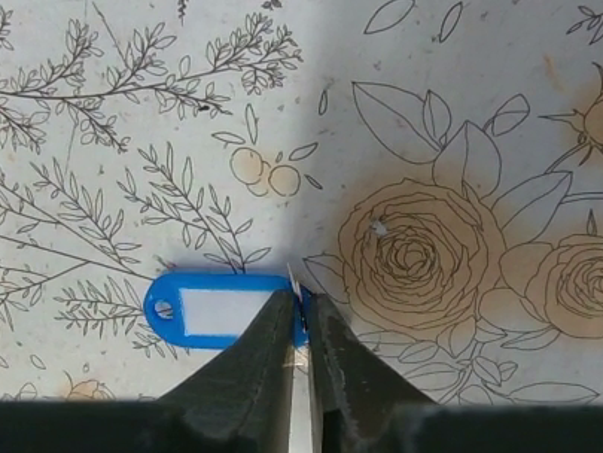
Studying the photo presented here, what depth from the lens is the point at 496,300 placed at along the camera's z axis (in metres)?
0.14

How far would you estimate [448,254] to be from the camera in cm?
14.0

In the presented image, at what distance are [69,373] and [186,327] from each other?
0.169 ft

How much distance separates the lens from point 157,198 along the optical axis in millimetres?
158

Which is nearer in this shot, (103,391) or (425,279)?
(425,279)

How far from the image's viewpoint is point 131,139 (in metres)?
0.15

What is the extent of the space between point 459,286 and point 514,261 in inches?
0.56

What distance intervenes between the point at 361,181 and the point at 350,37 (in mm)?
33

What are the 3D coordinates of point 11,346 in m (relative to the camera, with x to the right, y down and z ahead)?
(-0.094, 0.039, 0.188)

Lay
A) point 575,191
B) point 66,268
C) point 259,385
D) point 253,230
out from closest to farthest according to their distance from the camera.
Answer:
1. point 259,385
2. point 575,191
3. point 253,230
4. point 66,268

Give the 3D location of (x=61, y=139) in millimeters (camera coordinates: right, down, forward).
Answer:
(-66, -24, 160)

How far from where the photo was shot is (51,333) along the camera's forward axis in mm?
182

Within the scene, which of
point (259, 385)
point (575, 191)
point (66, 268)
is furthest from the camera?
point (66, 268)

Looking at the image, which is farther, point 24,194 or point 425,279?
point 24,194

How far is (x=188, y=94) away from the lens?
147mm

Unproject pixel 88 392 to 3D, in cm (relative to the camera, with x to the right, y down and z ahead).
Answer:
(-6.8, 5.3, 18.4)

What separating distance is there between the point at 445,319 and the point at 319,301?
0.111 ft

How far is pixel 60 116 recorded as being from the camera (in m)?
0.16

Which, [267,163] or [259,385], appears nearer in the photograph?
[259,385]

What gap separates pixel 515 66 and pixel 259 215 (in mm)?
70

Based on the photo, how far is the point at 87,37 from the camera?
0.15 metres

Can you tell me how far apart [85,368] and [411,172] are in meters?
0.12

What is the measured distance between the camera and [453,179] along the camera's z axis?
135 mm
